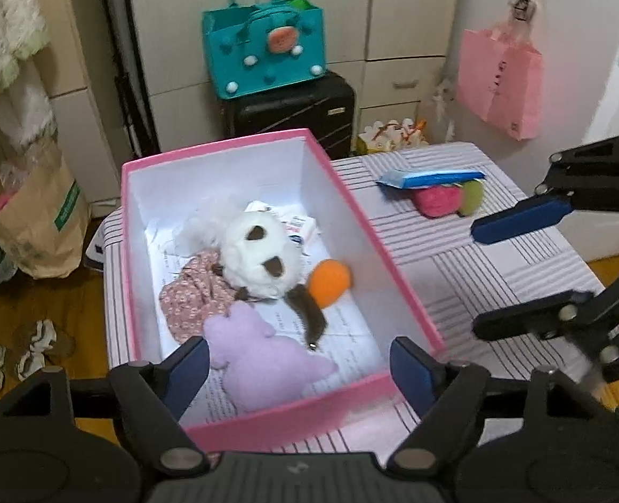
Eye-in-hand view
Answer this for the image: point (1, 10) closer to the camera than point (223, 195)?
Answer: no
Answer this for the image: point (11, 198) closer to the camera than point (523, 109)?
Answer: yes
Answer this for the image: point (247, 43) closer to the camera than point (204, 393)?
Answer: no
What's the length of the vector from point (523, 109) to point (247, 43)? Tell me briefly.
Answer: Best guess: 74.6 centimeters.
